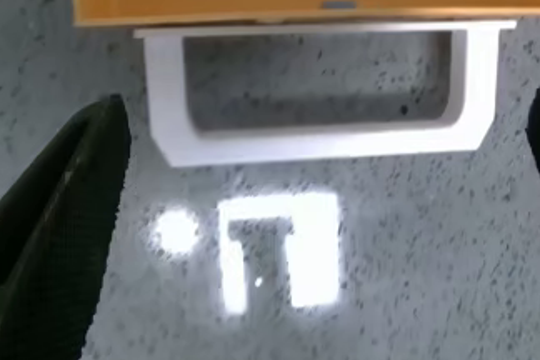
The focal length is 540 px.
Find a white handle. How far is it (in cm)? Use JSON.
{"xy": [450, 134], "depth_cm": 23.4}
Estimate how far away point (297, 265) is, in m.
0.269
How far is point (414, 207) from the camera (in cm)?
27.4
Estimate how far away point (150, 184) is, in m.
0.253
